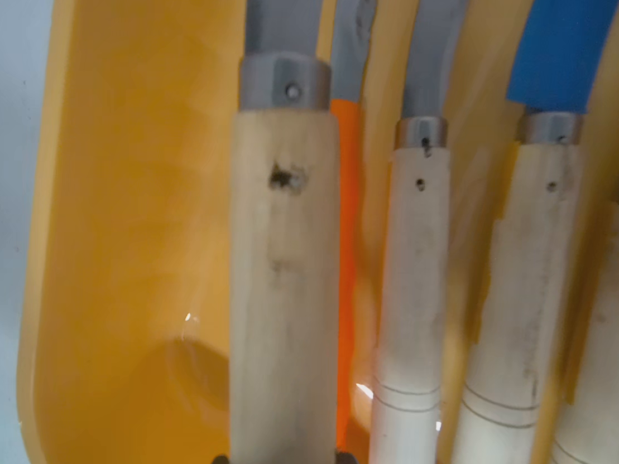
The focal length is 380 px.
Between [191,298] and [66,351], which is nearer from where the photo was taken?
[66,351]

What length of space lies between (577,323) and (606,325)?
0.034ft

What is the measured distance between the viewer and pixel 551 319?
131mm

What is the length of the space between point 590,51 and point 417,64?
47mm

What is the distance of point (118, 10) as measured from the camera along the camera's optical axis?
10.6cm

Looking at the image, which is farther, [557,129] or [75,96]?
[557,129]

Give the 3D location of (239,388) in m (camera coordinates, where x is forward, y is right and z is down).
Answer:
(0.072, -0.014, 0.029)

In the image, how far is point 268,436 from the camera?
0.229 feet

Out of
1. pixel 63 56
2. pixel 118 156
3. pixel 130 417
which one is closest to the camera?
pixel 63 56

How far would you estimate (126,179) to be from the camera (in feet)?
0.414

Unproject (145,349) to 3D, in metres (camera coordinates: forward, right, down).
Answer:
(0.161, -0.076, 0.051)

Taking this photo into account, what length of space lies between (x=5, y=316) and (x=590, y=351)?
10.34 inches

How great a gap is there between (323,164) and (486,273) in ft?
0.300

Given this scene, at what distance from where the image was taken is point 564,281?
0.464 ft

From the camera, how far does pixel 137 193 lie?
0.133m

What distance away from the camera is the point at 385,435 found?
0.445ft

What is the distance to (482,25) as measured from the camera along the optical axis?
0.134m

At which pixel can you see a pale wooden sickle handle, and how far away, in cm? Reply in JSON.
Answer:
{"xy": [279, 288], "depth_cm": 6.9}
